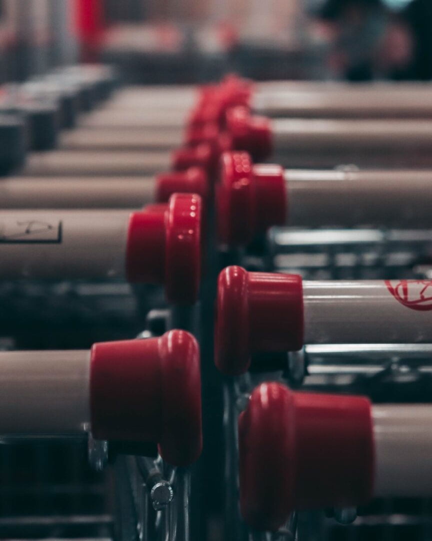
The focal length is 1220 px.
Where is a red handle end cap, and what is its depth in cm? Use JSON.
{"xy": [267, 458], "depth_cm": 49.4}
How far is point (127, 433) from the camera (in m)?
0.54
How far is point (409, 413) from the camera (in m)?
0.53
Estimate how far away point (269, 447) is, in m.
0.49
